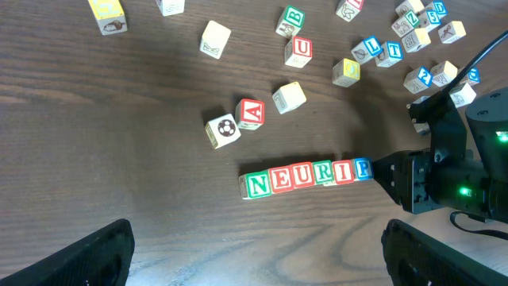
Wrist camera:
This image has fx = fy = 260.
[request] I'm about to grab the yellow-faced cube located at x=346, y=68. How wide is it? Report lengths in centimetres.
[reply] 4 centimeters
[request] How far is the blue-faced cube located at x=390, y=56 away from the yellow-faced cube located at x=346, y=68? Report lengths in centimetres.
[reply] 10 centimeters
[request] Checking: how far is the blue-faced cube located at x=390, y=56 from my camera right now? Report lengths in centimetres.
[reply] 42 centimeters
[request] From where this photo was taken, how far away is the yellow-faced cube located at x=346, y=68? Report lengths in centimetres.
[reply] 39 centimeters
